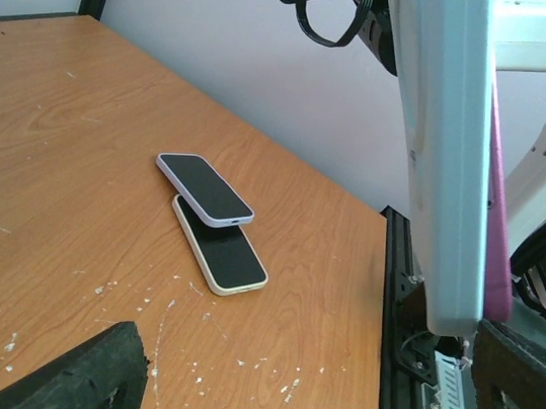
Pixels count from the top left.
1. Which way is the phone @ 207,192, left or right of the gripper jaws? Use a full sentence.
Measured against the claw, the phone @ 207,192 lies left.
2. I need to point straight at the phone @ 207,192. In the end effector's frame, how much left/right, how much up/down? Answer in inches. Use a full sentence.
The alignment correction needed for the phone @ 207,192 in the tool frame is 5.0 inches to the left and 5.2 inches down.
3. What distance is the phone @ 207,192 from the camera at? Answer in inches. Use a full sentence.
Measured from the camera, the phone @ 207,192 is 20.1 inches away.
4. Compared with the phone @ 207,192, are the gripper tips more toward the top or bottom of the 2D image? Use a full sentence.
The gripper tips are closer to the bottom edge than the phone @ 207,192.
